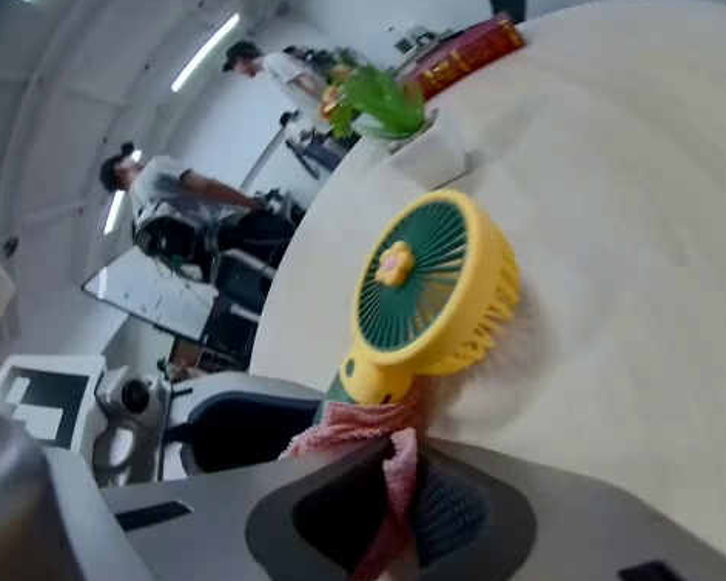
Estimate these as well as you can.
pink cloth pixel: (359, 429)
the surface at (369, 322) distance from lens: 11.4 cm
